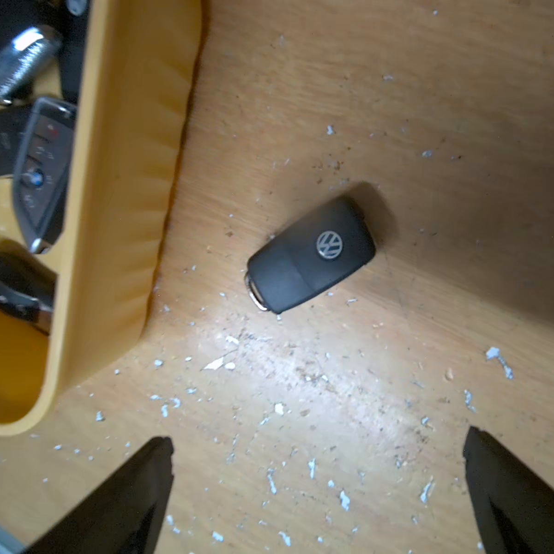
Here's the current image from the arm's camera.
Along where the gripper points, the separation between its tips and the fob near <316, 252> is 7.0 centimetres.
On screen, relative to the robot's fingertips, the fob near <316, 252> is higher.
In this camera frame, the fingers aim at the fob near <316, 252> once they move up.
